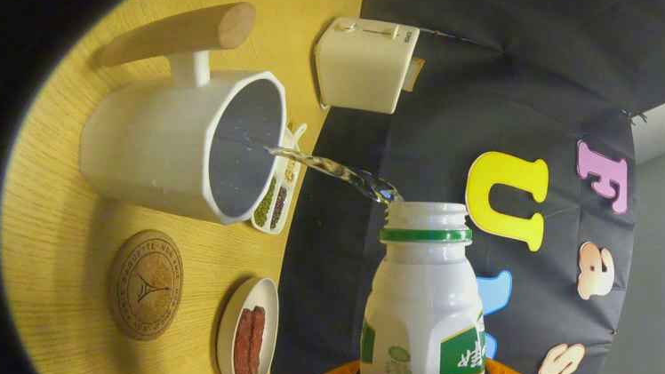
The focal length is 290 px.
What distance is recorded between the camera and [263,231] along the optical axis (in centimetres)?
46.7

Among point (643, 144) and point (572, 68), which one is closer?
point (572, 68)

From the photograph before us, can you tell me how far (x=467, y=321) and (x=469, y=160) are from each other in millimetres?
874

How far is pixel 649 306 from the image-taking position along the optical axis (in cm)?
66.7

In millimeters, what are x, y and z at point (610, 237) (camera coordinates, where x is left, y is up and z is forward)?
(-1063, -169, 739)

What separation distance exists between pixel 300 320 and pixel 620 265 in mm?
1236

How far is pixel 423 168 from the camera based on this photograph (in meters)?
0.845

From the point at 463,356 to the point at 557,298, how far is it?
3.198ft

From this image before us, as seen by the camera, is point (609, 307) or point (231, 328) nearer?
point (231, 328)

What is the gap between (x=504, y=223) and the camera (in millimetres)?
780

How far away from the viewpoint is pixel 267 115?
18.0 cm

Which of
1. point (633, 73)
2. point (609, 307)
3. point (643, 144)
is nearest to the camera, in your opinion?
point (609, 307)

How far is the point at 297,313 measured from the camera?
71.3 centimetres

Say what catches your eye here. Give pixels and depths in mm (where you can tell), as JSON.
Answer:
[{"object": "white cup", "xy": [184, 146]}, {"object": "round cork coaster", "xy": [145, 284]}, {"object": "small oval dish", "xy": [248, 335], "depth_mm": 348}, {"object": "white plastic bottle", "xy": [424, 343], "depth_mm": 82}, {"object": "narrow tray", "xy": [277, 196], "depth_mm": 487}, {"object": "cream box-shaped appliance", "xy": [366, 63], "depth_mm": 481}]

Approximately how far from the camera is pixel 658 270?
0.739m

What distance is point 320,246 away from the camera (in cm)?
76.8

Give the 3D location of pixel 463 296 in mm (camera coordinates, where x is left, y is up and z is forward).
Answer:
(-46, -45, 89)

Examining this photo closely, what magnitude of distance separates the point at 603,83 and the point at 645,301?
1366 millimetres
